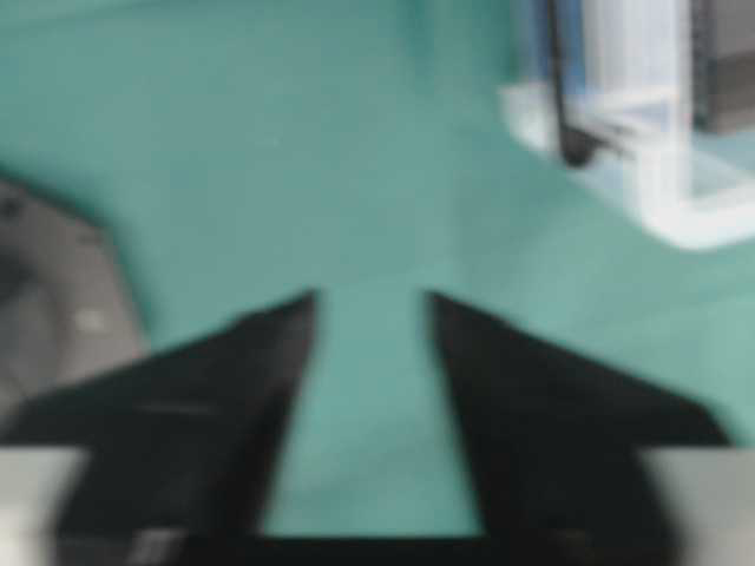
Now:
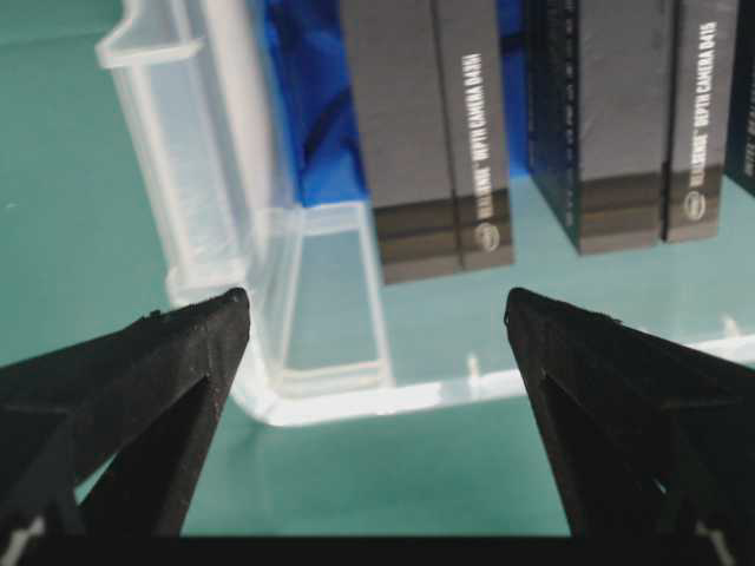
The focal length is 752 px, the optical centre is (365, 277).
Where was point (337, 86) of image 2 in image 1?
out of view
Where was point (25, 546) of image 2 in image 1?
on the gripper
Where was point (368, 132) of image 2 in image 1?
out of view
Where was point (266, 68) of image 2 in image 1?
out of view
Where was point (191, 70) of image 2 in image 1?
out of view
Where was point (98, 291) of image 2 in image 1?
[336, 225]
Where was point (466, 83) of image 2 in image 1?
out of view
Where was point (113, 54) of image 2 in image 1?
out of view
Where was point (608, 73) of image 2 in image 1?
out of view
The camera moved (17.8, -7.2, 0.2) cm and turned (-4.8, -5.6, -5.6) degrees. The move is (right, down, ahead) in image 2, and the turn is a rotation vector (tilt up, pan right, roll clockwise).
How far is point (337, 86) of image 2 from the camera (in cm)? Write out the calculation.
Match in image 1: out of view, so can't triangulate
Depth by eye ≈ 35.0 cm
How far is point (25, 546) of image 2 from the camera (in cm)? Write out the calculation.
Match in image 1: it moves with the camera, so can't triangulate
Depth by eye ≈ 9.2 cm
